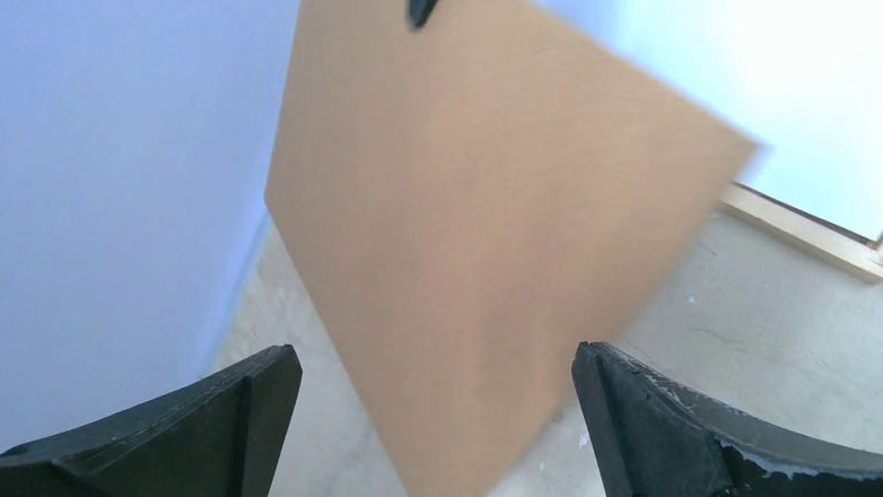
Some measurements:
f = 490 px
- the white sheet near [811, 70] along-axis offset from fingertips (mm): 294
- the light wooden moulding near [867, 259] forward distance from tips along the approach axis (mm): 151
- the light wooden moulding near [867, 259] lateral offset from the gripper axis (mm; use signs: + is right): +288
- the white sheet near [811, 70] left/right of gripper: right
